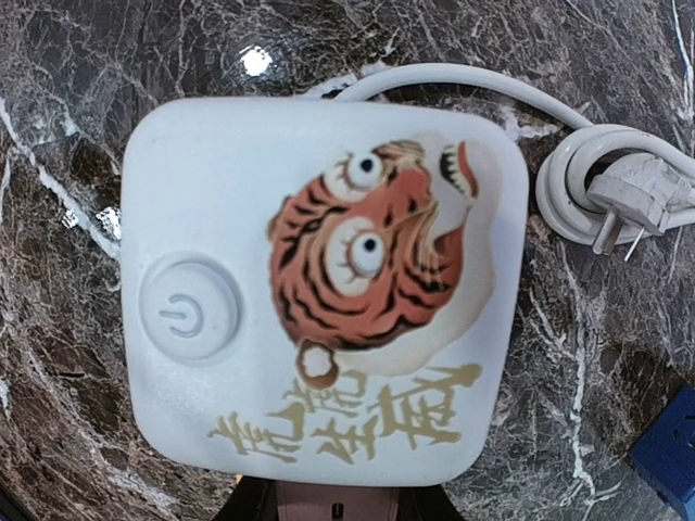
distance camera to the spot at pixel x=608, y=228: 12 cm
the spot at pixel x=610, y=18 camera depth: 12 cm
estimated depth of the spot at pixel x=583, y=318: 15 cm
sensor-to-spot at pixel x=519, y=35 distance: 12 cm
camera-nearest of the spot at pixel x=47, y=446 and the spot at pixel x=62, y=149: the spot at pixel x=62, y=149
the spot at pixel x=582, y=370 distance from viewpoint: 15 cm
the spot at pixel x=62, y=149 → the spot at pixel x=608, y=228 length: 22 cm
